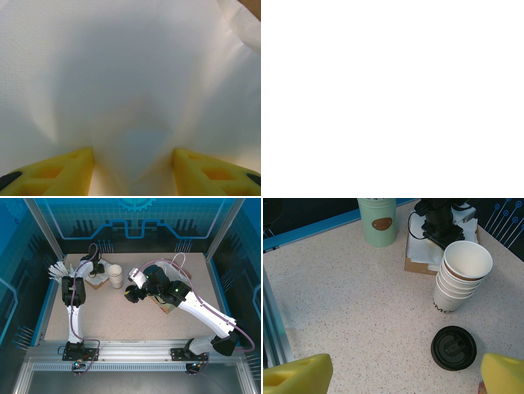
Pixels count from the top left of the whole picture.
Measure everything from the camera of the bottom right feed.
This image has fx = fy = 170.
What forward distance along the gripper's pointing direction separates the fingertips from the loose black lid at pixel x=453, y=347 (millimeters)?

215 mm

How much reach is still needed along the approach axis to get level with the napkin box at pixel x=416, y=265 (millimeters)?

399 mm

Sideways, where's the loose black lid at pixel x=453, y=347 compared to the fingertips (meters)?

0.105 m right

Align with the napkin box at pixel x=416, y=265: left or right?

right

